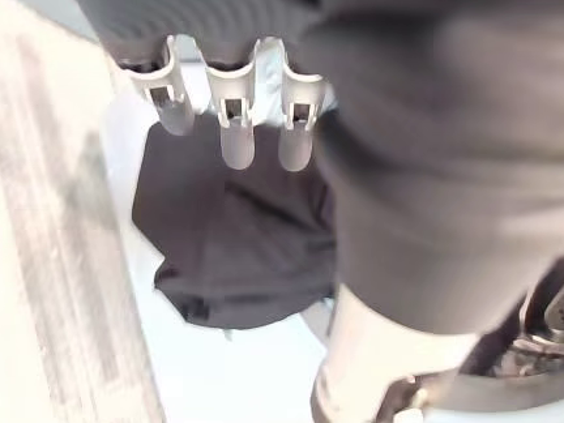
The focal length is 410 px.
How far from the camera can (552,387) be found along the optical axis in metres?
0.268

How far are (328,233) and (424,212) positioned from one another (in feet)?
0.940

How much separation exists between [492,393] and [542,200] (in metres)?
0.283

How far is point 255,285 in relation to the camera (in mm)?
383

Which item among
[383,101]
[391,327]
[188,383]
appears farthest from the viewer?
[188,383]

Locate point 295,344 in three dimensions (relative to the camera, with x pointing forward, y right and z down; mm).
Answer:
(377, 13, 124)

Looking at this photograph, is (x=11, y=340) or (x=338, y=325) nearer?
(x=338, y=325)

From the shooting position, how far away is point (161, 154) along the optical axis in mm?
428

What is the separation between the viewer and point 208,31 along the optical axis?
0.080 meters

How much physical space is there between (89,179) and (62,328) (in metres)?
0.192

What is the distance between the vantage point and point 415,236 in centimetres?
7.5

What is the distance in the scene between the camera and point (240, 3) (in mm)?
69

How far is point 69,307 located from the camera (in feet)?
1.566

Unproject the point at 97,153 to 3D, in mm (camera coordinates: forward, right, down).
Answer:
(555, -250, -78)

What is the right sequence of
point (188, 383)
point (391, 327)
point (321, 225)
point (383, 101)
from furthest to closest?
point (188, 383), point (321, 225), point (391, 327), point (383, 101)

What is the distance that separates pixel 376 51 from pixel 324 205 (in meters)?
0.306

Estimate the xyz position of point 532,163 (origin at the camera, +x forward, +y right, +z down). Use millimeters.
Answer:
(64, 38, -7)

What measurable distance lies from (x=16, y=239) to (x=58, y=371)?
0.513 feet

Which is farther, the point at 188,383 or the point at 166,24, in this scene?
the point at 188,383

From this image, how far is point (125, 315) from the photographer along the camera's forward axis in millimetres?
524

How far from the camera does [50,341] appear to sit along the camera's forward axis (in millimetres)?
454

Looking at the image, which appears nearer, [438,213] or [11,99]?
[438,213]

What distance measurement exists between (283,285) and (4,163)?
1.169 feet
